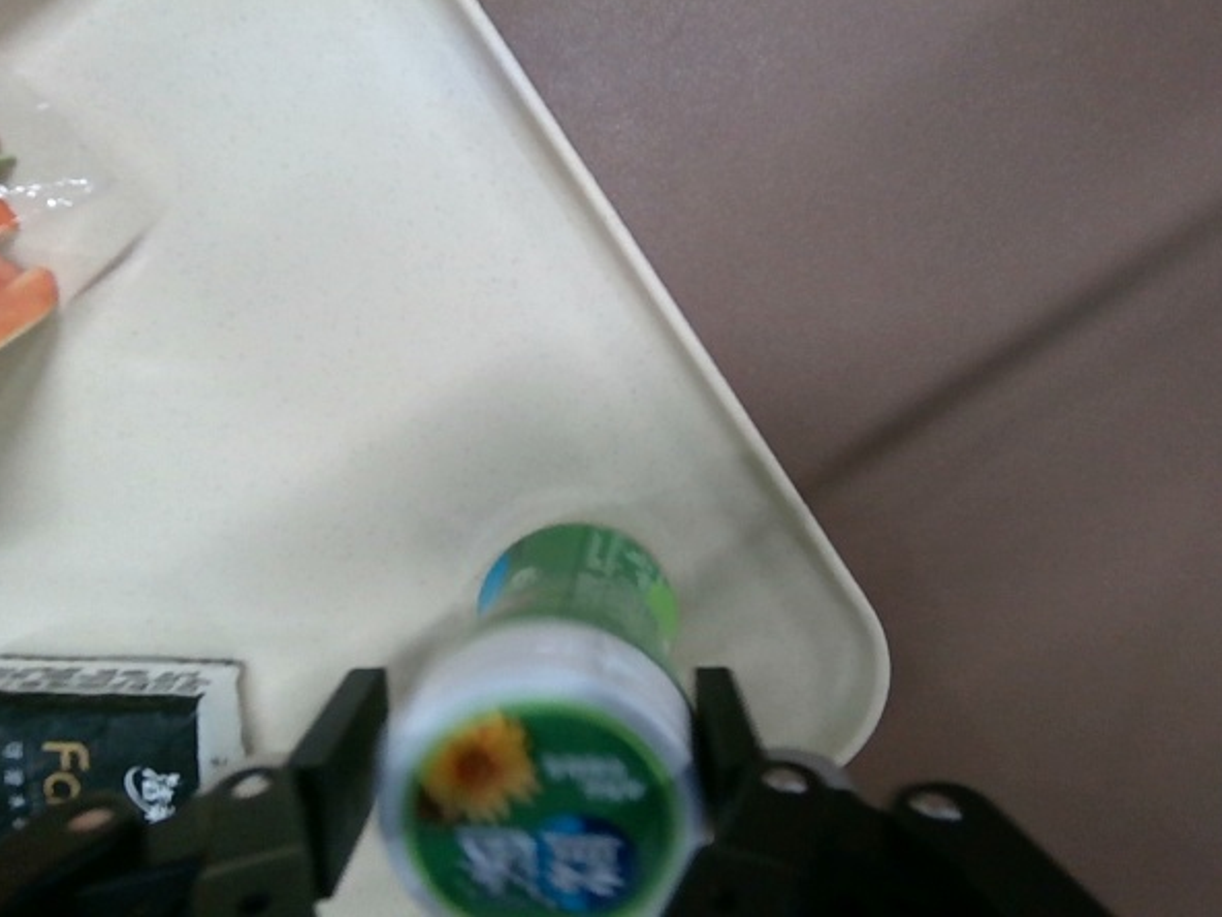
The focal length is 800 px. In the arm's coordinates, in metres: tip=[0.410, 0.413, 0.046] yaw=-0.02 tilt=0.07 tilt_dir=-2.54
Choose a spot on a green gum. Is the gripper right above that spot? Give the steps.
Green gum: at (543, 810)
Where the gripper would land: (545, 695)
Gap right in the picture ~ 0.003 m
Gap up in the picture ~ -0.003 m
Picture right, in the arm's axes = (cos(yaw), sin(yaw)) = (cos(-0.02), sin(-0.02)) = (1.000, -0.020)
Picture up, in the arm's axes = (-sin(yaw), cos(yaw)) = (0.020, 1.000)
Move = gap right * picture right + gap up * picture up = 0.003 * (1.000, -0.020) + (-0.003) * (0.020, 1.000) = (0.003, -0.003) m
Goal = tip + move = (0.410, 0.413) + (0.003, -0.003) = (0.413, 0.410) m
Length of the move = sqrt(0.003**2 + (-0.003)**2) = 0.004 m
Lined up (within 0.02 m)? 0.004 < 0.02, so yes
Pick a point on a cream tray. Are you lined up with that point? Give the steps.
Cream tray: at (339, 298)
Where the gripper would land: (545, 695)
Gap right in the picture ~ -0.055 m
Gap up in the picture ~ 0.077 m
Picture right, in the arm's axes = (cos(yaw), sin(yaw)) = (cos(-0.02), sin(-0.02)) = (1.000, -0.020)
Picture up, in the arm's axes = (-sin(yaw), cos(yaw)) = (0.020, 1.000)
Move = gap right * picture right + gap up * picture up = -0.055 * (1.000, -0.020) + 0.077 * (0.020, 1.000) = (-0.053, 0.078) m
Goal = tip + move = (0.410, 0.413) + (-0.053, 0.078) = (0.357, 0.491) m
Length of the move = sqrt((-0.053)**2 + 0.078**2) = 0.094 m
Lined up (within 0.02 m)? 0.094 >= 0.02, so no
